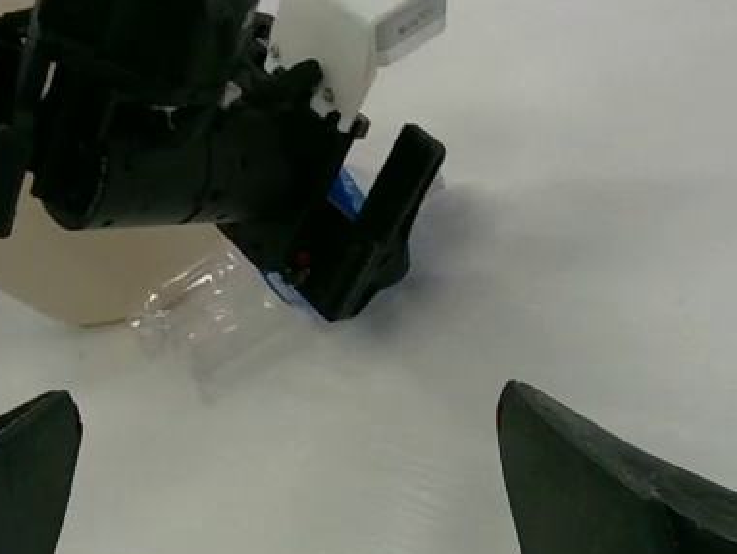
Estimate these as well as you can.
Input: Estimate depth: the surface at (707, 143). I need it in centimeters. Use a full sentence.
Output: Looking through the camera, the surface at (707, 143) is about 38.6 centimeters away.
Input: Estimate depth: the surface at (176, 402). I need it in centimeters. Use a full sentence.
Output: Looking through the camera, the surface at (176, 402) is about 49.7 centimeters away.
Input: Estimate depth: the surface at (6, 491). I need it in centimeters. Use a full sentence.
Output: Looking through the camera, the surface at (6, 491) is about 10.9 centimeters away.
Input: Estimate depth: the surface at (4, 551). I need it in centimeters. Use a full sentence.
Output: Looking through the camera, the surface at (4, 551) is about 10.8 centimeters away.
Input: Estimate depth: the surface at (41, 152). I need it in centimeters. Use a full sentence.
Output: Looking through the camera, the surface at (41, 152) is about 25.8 centimeters away.
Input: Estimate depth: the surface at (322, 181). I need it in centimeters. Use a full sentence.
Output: Looking through the camera, the surface at (322, 181) is about 34.4 centimeters away.
